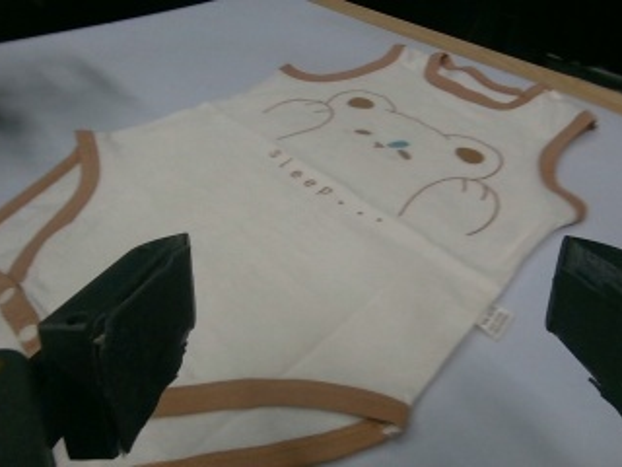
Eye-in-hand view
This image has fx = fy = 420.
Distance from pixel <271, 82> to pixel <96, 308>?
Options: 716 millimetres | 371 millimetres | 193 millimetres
371 millimetres
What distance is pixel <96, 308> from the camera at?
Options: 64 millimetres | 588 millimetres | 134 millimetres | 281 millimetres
64 millimetres
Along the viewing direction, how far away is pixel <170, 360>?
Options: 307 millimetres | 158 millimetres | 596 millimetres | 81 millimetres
81 millimetres
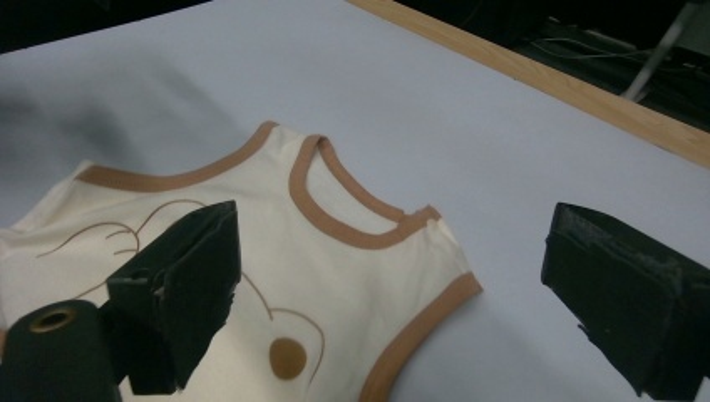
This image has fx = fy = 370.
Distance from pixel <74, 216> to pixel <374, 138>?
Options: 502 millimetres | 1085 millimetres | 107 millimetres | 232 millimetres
232 millimetres
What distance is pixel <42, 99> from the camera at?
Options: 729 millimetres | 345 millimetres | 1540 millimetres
345 millimetres
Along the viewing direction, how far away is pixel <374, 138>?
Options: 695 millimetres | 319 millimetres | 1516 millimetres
319 millimetres
